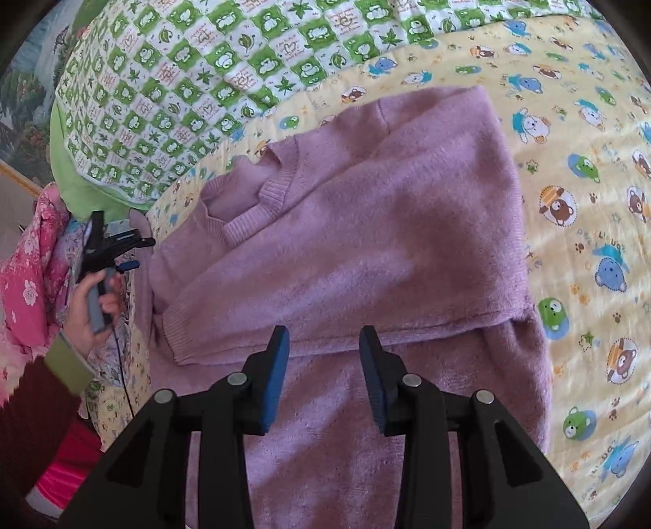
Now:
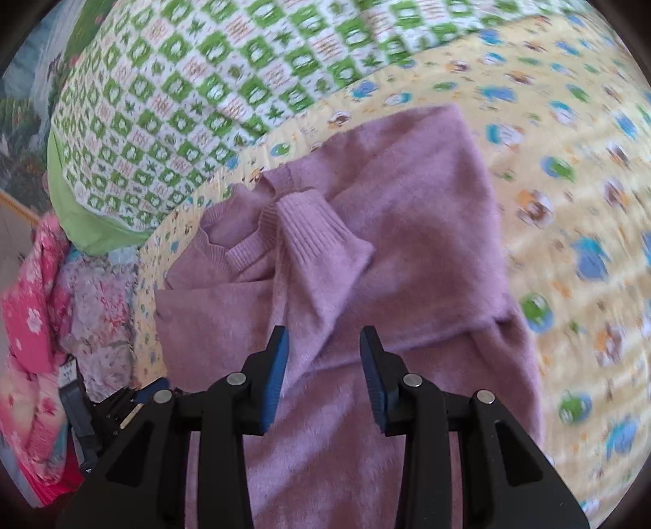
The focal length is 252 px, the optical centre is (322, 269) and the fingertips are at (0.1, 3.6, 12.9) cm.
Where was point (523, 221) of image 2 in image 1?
[546, 218]
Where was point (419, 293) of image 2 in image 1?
[433, 284]
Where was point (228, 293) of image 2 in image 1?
[225, 269]
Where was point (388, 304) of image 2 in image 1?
[397, 291]
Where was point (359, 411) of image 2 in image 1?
[355, 406]
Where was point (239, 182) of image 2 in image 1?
[243, 155]
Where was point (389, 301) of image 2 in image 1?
[399, 288]
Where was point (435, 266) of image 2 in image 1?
[452, 256]
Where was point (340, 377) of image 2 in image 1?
[336, 367]
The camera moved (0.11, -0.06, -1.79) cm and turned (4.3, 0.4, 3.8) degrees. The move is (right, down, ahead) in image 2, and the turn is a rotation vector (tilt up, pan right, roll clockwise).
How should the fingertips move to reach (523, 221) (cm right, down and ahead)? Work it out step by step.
In image 1: (546, 218)
Lens distortion: too large to triangulate
Estimated depth ≈ 13.7 cm
Right of the camera ≈ 14.6 cm
Down from the camera ≈ -3.5 cm
From the fingertips = (right, down, depth) - fingertips = (14.6, -3.5, 13.7) - (0.1, 3.6, 12.9) = (14.5, -7.1, 0.8) cm
Would the fingertips close on that exact spot? no
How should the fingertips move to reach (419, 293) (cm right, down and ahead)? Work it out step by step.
In image 1: (433, 284)
Lens distortion: too large to triangulate
Estimated depth ≈ 16.1 cm
Right of the camera ≈ 6.6 cm
Down from the camera ≈ 1.6 cm
From the fingertips = (right, down, depth) - fingertips = (6.6, 1.6, 16.1) - (0.1, 3.6, 12.9) = (6.5, -2.0, 3.2) cm
Would the fingertips close on that exact spot? no
